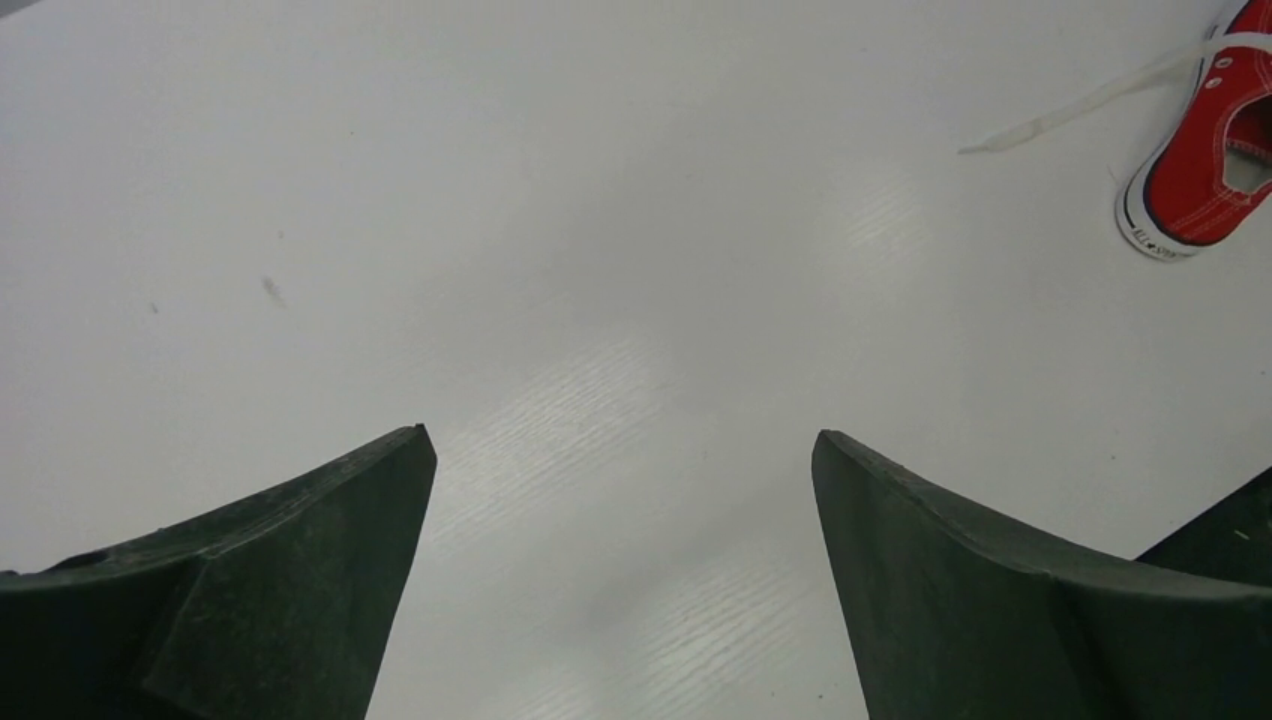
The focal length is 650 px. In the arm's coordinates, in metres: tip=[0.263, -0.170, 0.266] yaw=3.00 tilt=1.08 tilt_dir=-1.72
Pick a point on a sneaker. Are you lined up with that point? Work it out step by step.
Sneaker: pixel (1199, 186)
Spot straight below the gripper: (630, 474)
Gap right in the picture ~ 0.345 m
Gap up in the picture ~ 0.174 m
Picture right, in the arm's axes = (cos(yaw), sin(yaw)) = (cos(3.00), sin(3.00)) = (-0.990, 0.141)
Picture up, in the arm's axes = (-sin(yaw), cos(yaw)) = (-0.141, -0.990)
Move = gap right * picture right + gap up * picture up = 0.345 * (-0.990, 0.141) + 0.174 * (-0.141, -0.990) = (-0.366, -0.124) m
Goal = tip + move = (0.263, -0.170) + (-0.366, -0.124) = (-0.103, -0.294) m
Distance to move = sqrt((-0.366)**2 + (-0.124)**2) = 0.386 m
Lined up (within 0.02 m)? 0.386 >= 0.02, so no
